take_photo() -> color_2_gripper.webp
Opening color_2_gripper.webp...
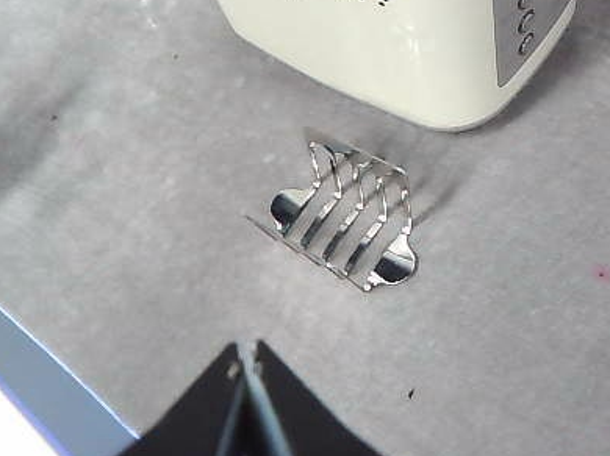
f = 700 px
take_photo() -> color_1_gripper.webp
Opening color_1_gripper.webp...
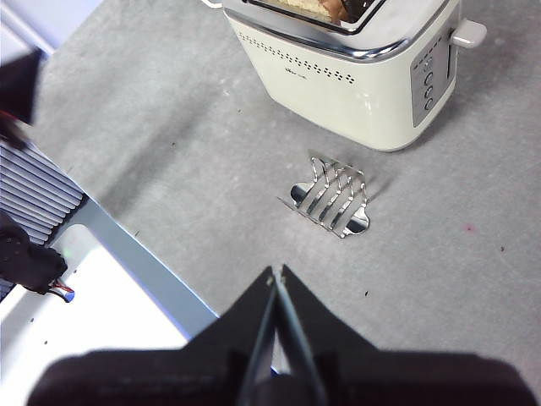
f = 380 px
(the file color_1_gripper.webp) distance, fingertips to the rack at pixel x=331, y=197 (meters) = 0.374
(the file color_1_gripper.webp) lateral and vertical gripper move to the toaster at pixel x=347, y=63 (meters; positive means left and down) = (-0.064, -0.063)
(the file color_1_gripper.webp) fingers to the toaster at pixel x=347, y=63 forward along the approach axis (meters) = 0.272
